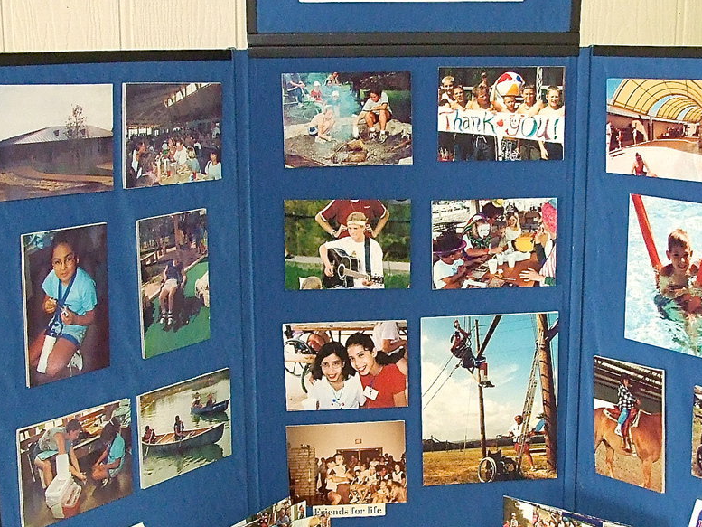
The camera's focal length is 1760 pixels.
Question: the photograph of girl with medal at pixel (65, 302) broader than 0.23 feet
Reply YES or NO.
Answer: YES

